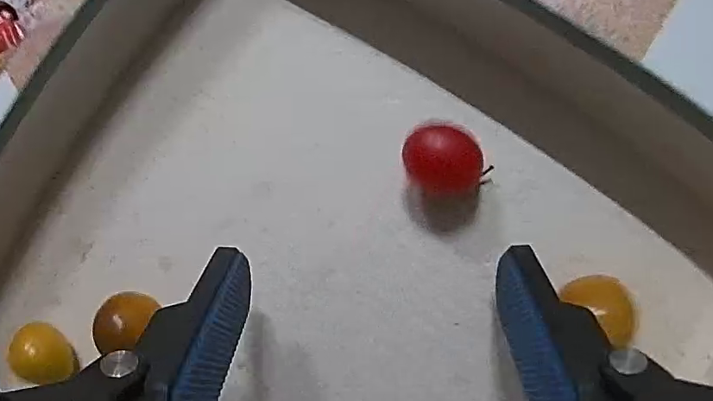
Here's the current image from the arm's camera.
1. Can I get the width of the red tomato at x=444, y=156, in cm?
Edge to edge, the red tomato at x=444, y=156 spans 2 centimetres.
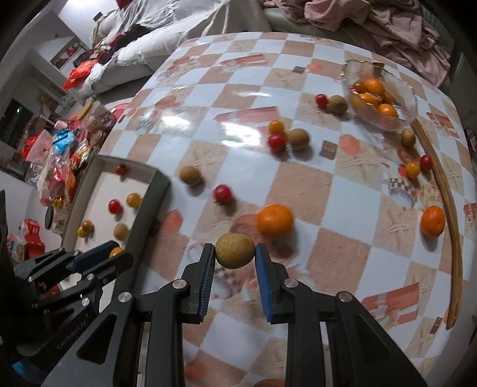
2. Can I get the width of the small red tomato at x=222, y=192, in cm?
Edge to edge, the small red tomato at x=222, y=192 spans 2 centimetres.
